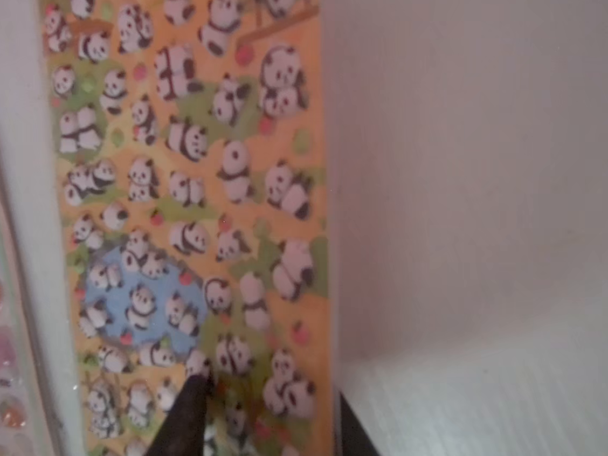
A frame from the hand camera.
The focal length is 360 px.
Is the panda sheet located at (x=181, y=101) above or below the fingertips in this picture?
above
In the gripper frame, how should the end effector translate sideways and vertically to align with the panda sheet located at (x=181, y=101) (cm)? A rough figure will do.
2 to the left and 7 up
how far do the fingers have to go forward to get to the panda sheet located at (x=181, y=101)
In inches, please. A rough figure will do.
1
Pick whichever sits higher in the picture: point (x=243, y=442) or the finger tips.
the finger tips
